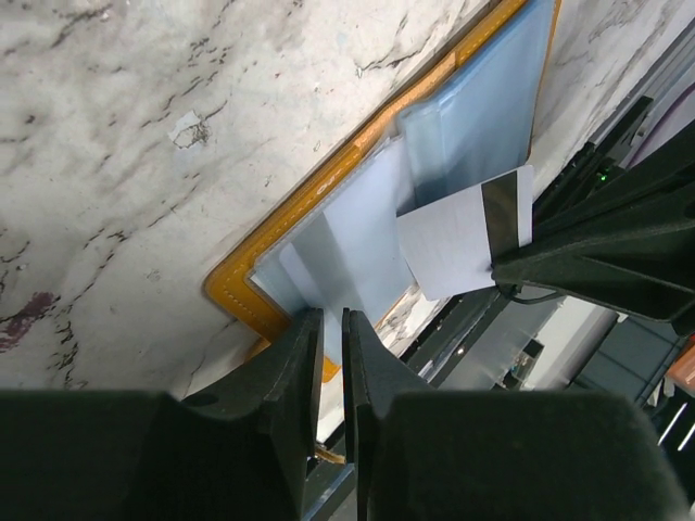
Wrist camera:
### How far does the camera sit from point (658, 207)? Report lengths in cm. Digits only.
15.9

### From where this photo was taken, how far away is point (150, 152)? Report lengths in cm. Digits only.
8.2

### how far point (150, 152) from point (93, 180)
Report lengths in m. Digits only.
0.011

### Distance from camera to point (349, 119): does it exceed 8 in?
nope

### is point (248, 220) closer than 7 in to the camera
yep

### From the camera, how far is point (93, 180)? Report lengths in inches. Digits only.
3.1

